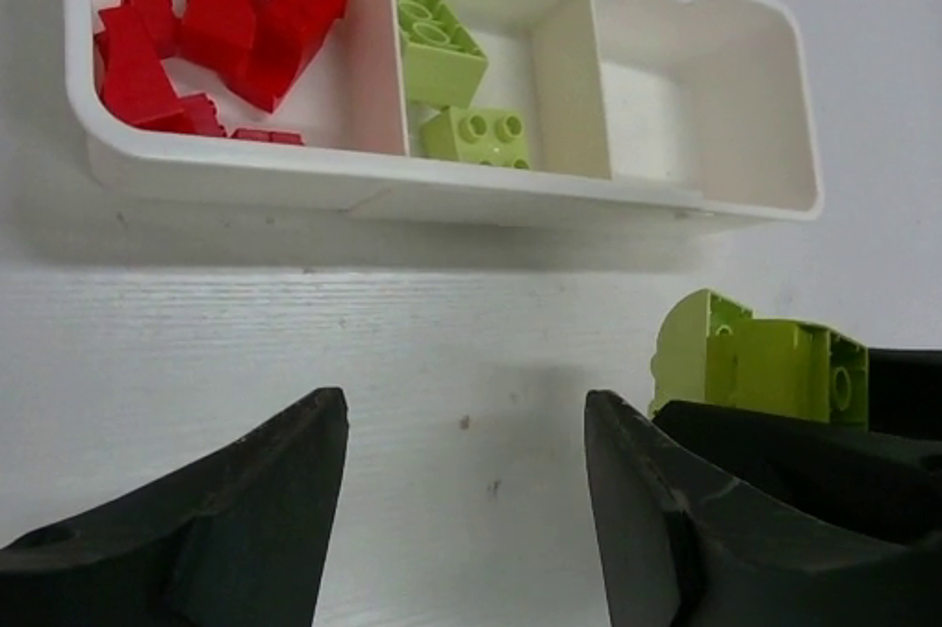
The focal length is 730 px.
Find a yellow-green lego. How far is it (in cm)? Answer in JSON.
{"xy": [727, 357], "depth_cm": 21.2}
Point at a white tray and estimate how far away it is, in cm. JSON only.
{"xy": [653, 75], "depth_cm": 34.9}
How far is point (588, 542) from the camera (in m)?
0.294
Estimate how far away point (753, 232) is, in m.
0.384
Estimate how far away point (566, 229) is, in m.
0.307
